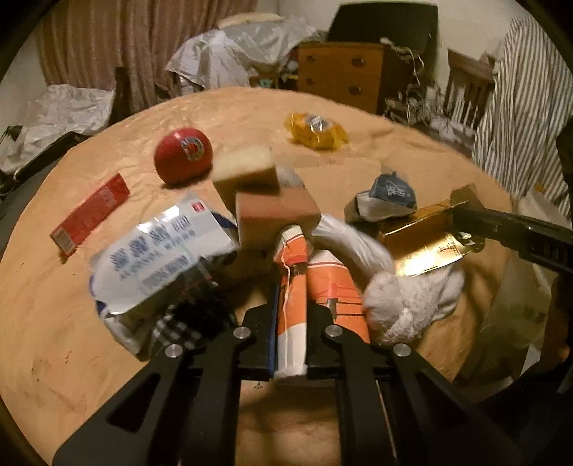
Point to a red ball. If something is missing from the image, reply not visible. (x=183, y=155)
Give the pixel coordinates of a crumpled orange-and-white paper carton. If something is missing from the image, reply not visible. (x=292, y=287)
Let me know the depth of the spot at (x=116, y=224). ~19.5 cm.
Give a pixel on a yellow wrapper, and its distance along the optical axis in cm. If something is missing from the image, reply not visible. (x=315, y=131), 27.9 cm
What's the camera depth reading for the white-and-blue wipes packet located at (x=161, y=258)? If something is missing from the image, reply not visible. ~11.2 cm.
